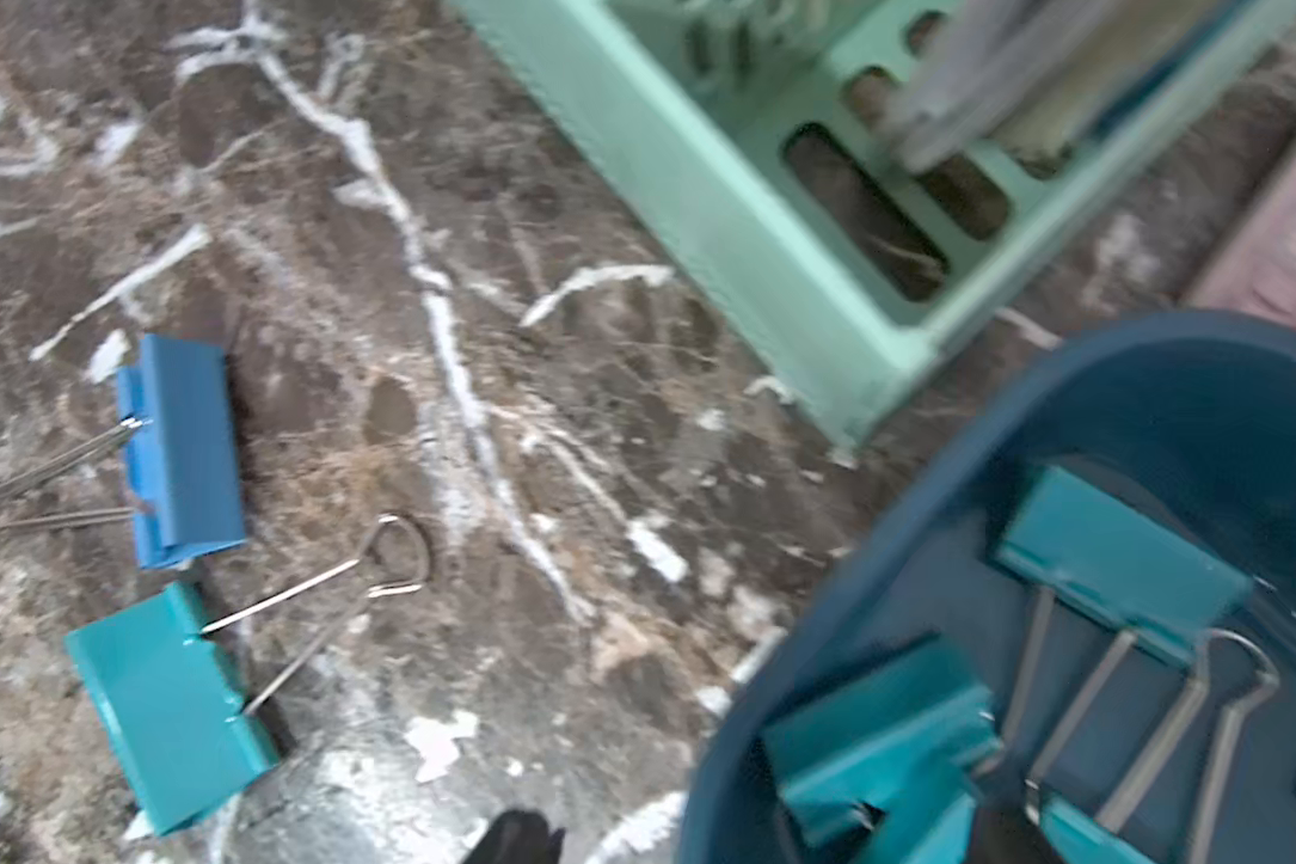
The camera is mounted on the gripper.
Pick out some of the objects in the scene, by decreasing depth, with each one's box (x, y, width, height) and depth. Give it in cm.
1. teal binder clip: [995, 467, 258, 197]; 19.2 cm
2. teal binder clip: [66, 513, 366, 322]; 19.2 cm
3. teal binder clip: [761, 636, 239, 211]; 17.9 cm

